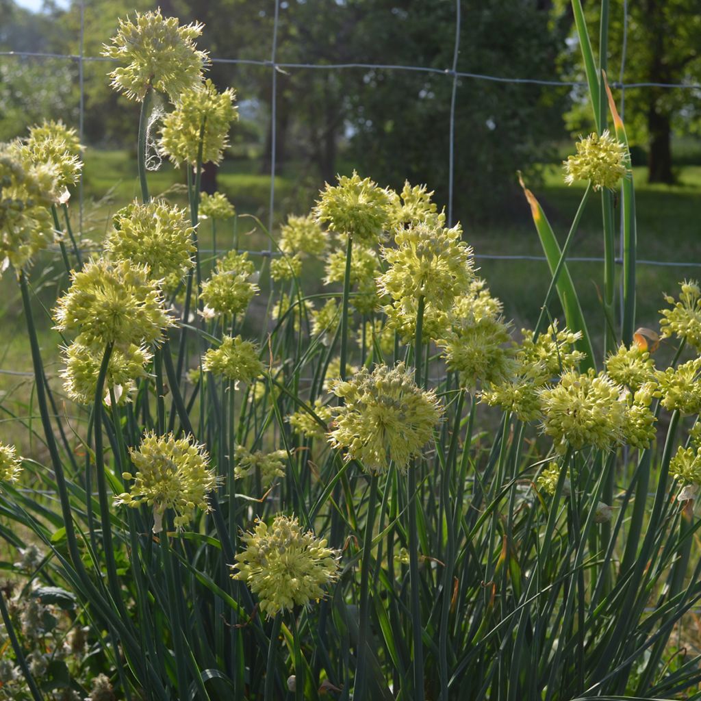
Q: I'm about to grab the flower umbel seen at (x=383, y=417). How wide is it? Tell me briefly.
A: Something like 47 millimeters.
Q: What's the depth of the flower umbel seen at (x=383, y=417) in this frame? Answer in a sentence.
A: I'd estimate 541 millimeters.
